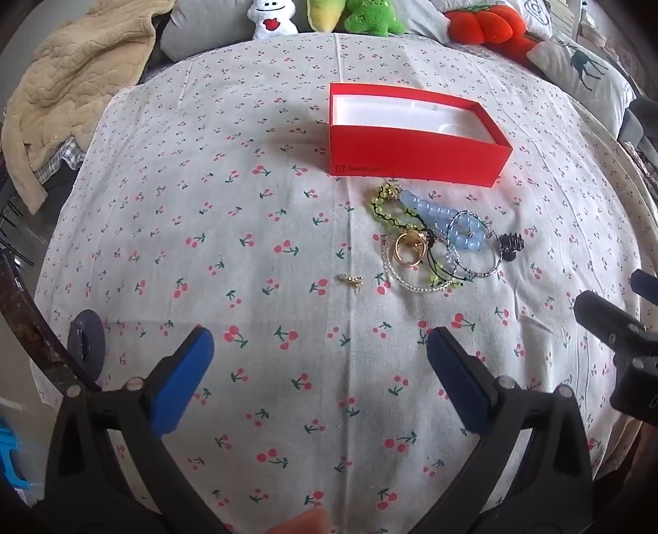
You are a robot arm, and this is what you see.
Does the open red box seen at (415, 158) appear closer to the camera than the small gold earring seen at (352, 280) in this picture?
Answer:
No
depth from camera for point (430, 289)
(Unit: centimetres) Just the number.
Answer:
17.0
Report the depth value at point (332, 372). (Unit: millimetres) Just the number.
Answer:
143
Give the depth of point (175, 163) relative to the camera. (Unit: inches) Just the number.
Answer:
10.1
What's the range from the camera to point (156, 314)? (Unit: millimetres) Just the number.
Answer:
171
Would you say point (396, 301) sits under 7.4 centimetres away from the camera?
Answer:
No
